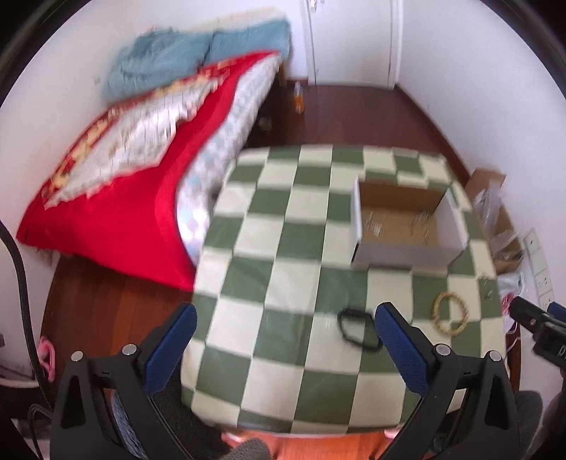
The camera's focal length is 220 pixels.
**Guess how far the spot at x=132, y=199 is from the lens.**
16.2 in

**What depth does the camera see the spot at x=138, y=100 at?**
44.4 in

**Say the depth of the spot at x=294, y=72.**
68.9 in

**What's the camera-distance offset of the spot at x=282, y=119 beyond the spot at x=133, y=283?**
22.7 in

